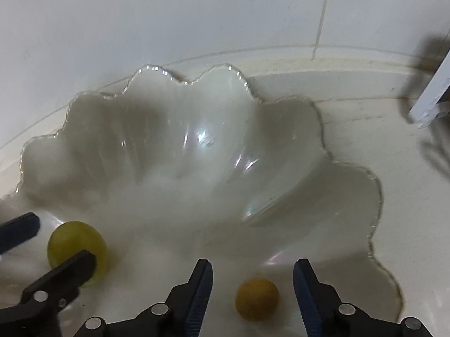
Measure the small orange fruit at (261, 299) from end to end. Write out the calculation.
True size ≈ 2.7 cm
Edge pixels: (234, 299), (280, 299)
Size in the image = 280 - 234 = 46 px
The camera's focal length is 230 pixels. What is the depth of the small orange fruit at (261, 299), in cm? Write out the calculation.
Distance from the camera = focal length · true size / size in the image = 230 · 2.7 / 46 = 13.5 cm
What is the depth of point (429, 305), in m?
0.147
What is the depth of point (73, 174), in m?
0.156
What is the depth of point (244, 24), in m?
0.144
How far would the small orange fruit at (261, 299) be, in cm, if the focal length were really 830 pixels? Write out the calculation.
Distance from the camera = focal length · true size / size in the image = 830 · 2.7 / 46 = 48.7 cm
